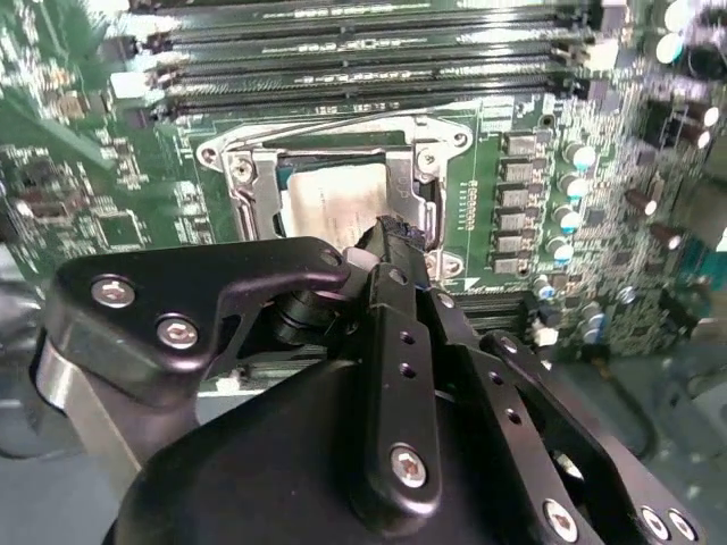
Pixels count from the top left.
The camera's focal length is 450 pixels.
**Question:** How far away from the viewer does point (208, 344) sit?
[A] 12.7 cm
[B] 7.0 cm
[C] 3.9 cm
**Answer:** B

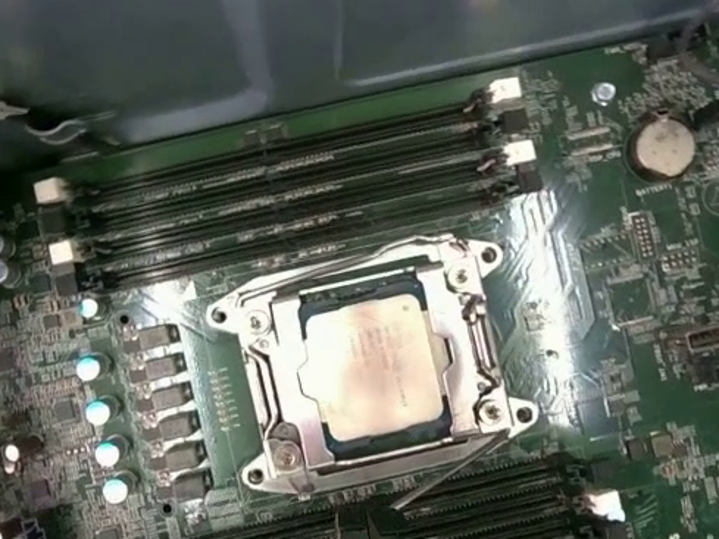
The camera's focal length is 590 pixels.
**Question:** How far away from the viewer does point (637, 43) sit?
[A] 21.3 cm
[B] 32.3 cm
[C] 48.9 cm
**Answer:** A

